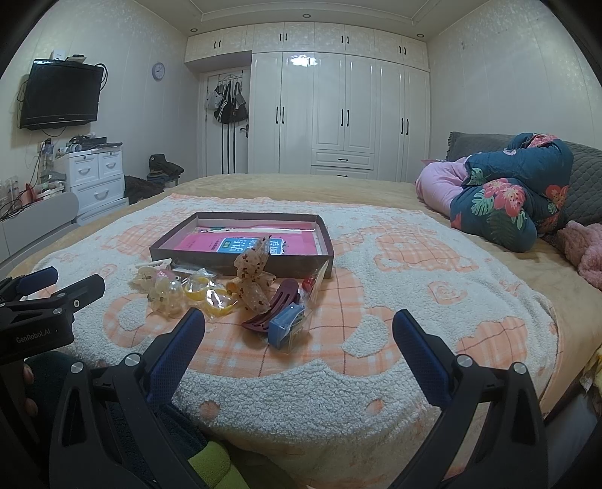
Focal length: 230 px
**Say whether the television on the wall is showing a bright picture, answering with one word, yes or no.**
No

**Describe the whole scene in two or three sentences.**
A bedroom is seen from the foot or side of a large bed covered with a fluffy white and orange patterned blanket. A shallow, dark-rimmed box and a cluster of small items, including hair accessories, sit on the blanket, with bundled bedding to the right. White wardrobes fill the back wall, a television hangs on the left wall, and black gripper parts show in the foreground.

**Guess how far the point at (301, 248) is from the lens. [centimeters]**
45.2 cm

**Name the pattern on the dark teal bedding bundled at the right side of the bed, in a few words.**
Large flowers and leaves

